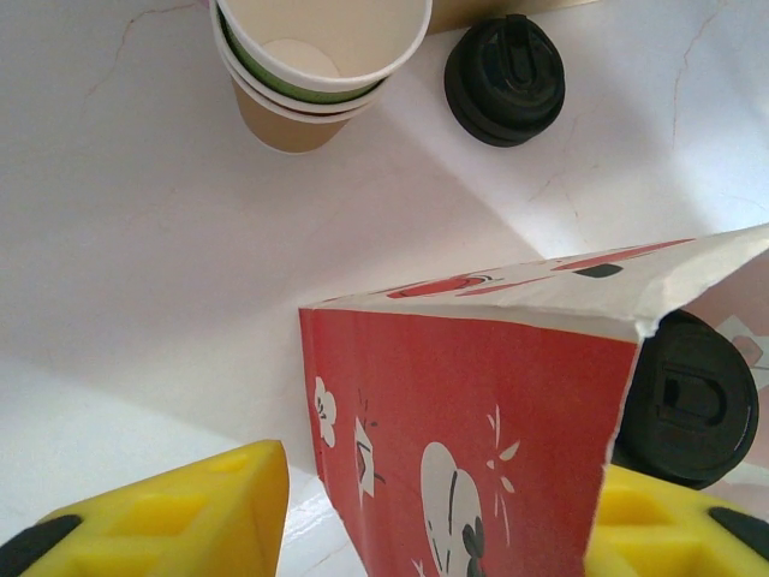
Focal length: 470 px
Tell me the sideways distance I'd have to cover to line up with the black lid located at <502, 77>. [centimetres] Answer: right by 7.7
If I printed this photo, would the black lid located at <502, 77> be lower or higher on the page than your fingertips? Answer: Higher.
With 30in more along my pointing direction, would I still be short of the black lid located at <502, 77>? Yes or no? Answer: No.
